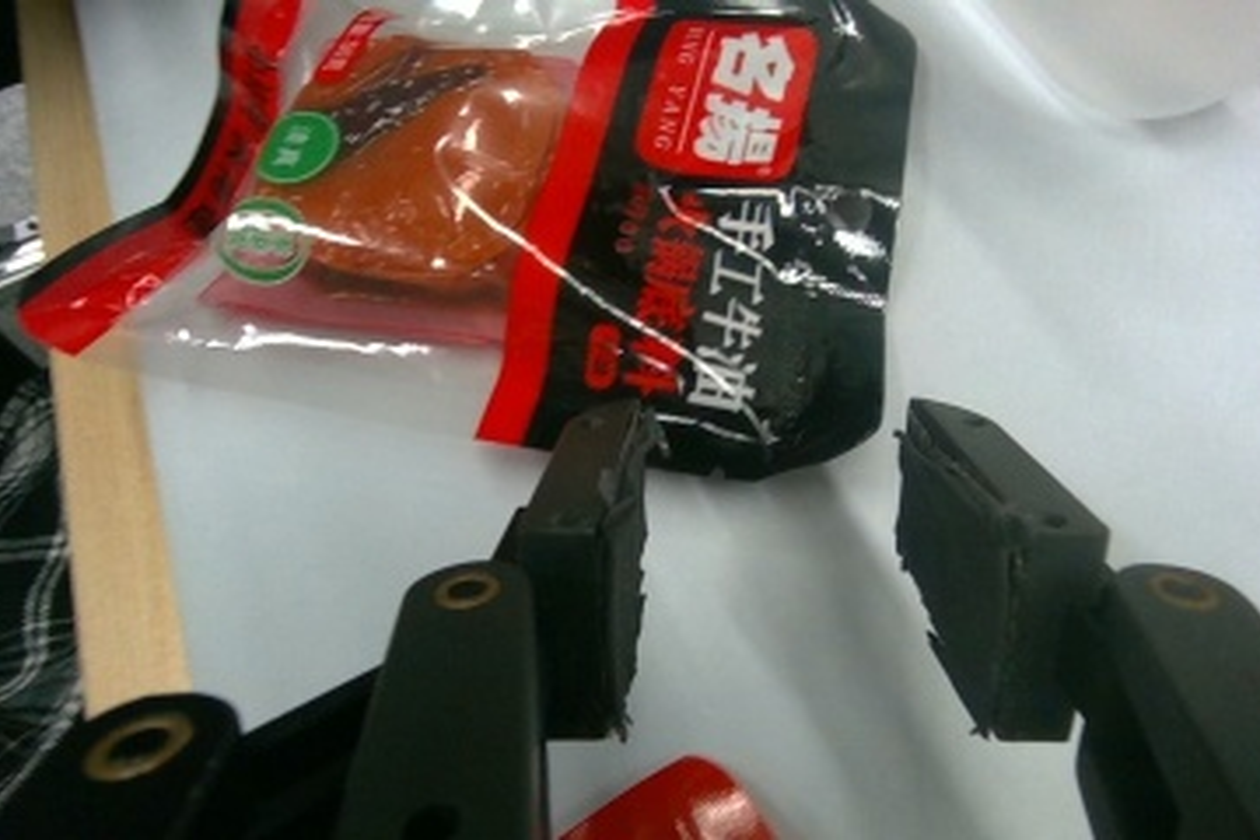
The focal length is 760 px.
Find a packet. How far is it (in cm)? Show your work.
Location: (572, 187)
Endpoints: (185, 180), (889, 248)
Apparent size = √((889 - 185)² + (248 - 180)²) = 707 px
Physical size ≈ 13.9 cm
Distance = focal length × physical size / apparent size = 760 × 13.9 / 707 = 14.9 cm
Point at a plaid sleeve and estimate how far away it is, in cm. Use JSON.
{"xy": [22, 638], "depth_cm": 23.6}
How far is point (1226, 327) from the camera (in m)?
0.140
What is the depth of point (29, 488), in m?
0.266
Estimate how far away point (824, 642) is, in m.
0.125
